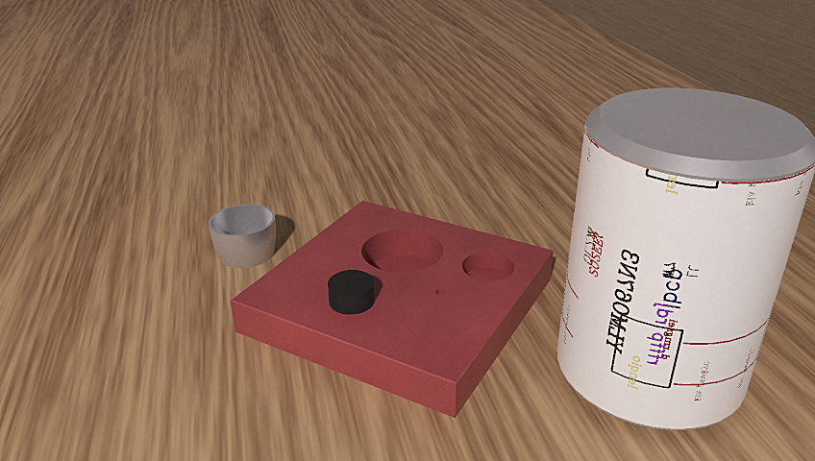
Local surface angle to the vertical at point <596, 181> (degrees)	0
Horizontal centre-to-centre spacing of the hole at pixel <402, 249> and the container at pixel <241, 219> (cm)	8.7
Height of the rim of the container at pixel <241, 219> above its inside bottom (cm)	1.8
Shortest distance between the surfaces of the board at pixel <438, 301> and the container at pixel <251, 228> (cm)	2.3
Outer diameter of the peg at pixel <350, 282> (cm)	2.0
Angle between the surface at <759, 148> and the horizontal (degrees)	0
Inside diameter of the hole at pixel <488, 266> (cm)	2.4
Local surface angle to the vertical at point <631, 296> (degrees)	0
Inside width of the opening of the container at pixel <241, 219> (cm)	3.1
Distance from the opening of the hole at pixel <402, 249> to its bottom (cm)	1.5
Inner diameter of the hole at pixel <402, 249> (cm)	4.0
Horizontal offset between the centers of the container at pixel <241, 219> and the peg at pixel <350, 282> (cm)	9.1
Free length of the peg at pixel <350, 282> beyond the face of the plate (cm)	1.0
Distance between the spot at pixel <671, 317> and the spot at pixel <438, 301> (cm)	10.3
